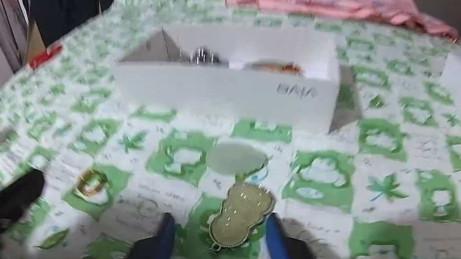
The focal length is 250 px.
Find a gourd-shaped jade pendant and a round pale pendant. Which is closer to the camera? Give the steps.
Gourd-shaped jade pendant: at (242, 217), depth ≈ 13.3 cm
Round pale pendant: at (236, 159), depth ≈ 16.2 cm
Depths: 13.3 < 16.2
Closer: gourd-shaped jade pendant
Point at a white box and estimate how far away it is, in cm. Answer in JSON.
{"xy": [233, 93], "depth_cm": 17.2}
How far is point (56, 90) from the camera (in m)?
0.273
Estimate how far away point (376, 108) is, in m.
0.180
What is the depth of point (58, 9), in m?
0.701
